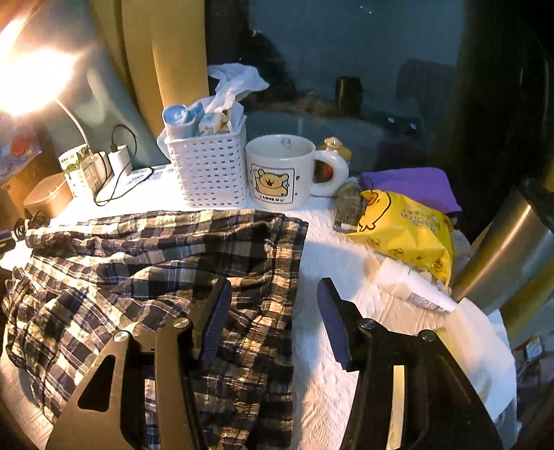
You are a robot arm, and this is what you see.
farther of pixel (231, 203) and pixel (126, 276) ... pixel (231, 203)
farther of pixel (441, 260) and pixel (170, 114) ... pixel (170, 114)
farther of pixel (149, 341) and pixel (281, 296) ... pixel (281, 296)
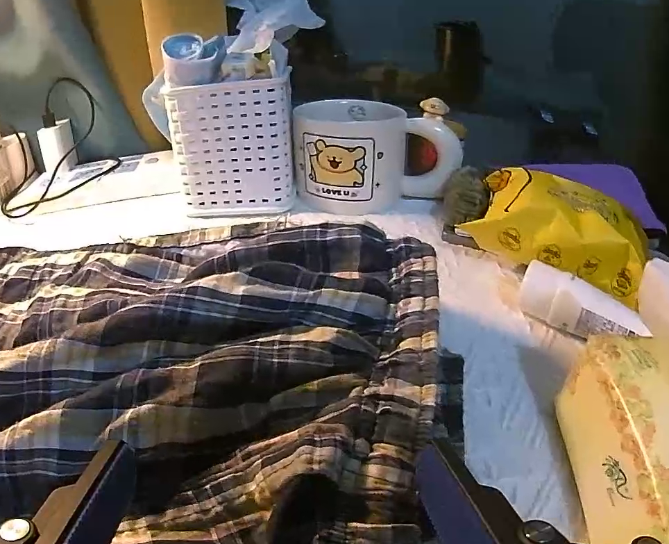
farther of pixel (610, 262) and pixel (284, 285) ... pixel (610, 262)
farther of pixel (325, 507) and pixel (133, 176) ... pixel (133, 176)
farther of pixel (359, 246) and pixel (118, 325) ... pixel (359, 246)
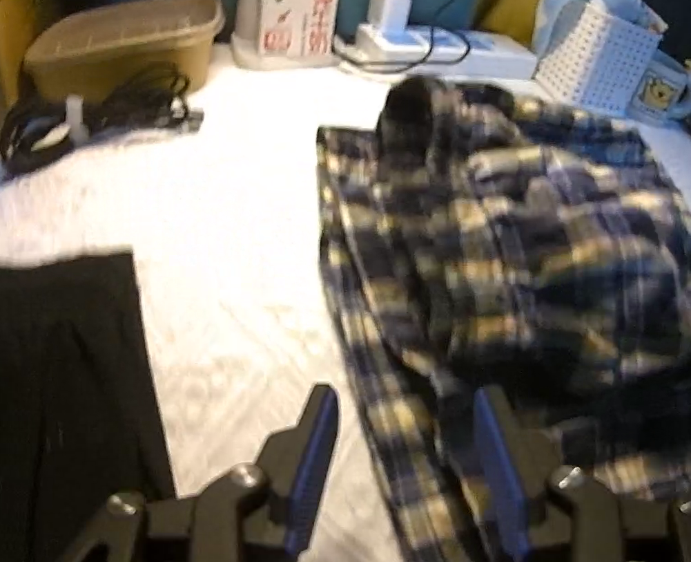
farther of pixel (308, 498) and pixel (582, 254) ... pixel (582, 254)
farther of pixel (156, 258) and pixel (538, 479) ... pixel (156, 258)
